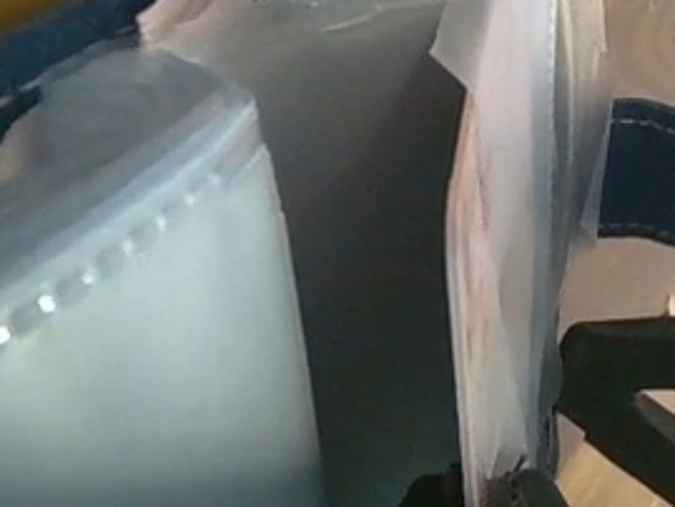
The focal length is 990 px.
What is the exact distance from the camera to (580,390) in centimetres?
15.6

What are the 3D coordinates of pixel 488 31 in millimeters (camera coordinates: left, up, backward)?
(-13, 19, -84)

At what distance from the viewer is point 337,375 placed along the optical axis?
3.19 inches

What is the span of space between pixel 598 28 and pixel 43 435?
0.124m

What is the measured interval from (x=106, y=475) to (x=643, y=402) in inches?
4.88

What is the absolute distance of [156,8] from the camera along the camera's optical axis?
6.5 centimetres

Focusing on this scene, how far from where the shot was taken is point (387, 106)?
7.9cm

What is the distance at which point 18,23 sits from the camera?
5.9 cm

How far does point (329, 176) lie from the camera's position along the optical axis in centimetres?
7.6

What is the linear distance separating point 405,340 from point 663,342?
77mm

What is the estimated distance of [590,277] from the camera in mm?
174

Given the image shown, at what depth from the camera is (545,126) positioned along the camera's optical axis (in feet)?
0.352

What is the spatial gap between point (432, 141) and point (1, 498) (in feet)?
0.157

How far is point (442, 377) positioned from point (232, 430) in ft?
0.124

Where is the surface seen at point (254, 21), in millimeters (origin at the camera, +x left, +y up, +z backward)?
(6, 16, -68)

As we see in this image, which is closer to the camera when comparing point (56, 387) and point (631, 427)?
point (56, 387)

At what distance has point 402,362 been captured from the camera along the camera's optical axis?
8.8 centimetres

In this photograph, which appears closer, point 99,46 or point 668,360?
point 99,46

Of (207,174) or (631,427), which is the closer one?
(207,174)

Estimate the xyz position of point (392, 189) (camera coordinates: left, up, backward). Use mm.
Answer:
(-5, 5, -82)
